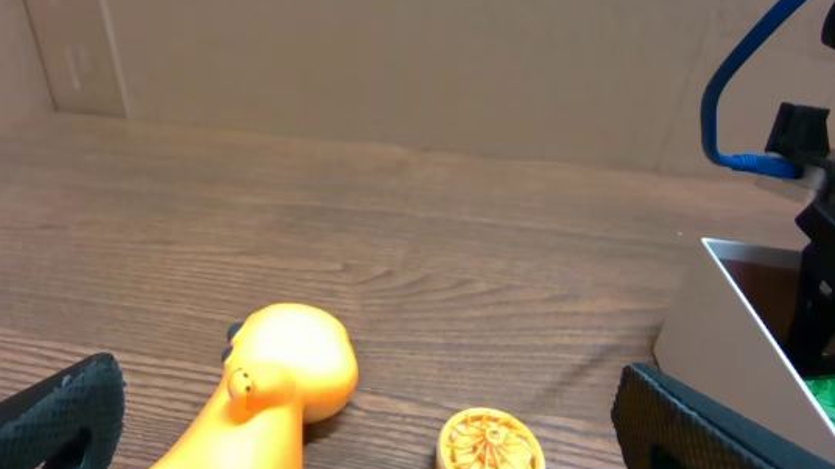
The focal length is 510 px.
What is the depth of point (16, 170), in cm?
53.1
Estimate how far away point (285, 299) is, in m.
0.371
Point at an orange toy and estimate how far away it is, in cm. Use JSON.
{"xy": [288, 373], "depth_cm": 23.4}
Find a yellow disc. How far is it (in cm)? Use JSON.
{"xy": [486, 443], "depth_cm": 25.0}
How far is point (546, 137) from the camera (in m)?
0.586
